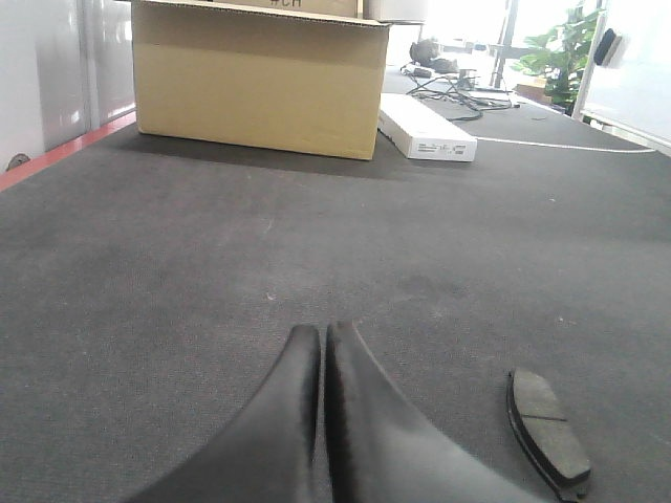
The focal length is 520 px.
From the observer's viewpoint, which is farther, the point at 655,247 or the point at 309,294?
the point at 655,247

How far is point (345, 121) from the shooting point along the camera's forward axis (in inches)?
37.51

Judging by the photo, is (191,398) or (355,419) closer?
(355,419)

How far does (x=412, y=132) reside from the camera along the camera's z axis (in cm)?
104.3

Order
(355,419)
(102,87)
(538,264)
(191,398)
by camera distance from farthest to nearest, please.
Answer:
1. (102,87)
2. (538,264)
3. (191,398)
4. (355,419)

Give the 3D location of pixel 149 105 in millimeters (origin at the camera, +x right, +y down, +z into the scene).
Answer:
(-321, -230, 961)

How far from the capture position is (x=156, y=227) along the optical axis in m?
0.602

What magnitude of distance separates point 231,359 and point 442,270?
273 millimetres

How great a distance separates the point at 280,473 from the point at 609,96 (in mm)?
1865

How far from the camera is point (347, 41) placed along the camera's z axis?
2.941 feet

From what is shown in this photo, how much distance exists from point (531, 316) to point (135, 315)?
359mm

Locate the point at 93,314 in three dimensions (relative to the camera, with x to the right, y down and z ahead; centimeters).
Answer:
(-18.9, 7.0, 43.0)

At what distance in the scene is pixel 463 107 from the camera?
1.796 metres

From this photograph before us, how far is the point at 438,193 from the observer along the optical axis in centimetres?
83.5

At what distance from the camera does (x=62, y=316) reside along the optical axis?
422mm

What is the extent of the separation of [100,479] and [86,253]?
0.293m

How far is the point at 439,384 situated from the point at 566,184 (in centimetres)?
71.0

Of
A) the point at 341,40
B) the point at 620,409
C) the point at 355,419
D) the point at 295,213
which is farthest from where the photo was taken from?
the point at 341,40

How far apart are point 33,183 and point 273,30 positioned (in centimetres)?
45.6

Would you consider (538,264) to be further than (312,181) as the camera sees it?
No

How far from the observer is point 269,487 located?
0.208 ft

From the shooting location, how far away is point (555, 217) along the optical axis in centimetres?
77.8

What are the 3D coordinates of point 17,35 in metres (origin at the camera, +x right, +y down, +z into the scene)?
(-0.460, -0.293, 0.783)
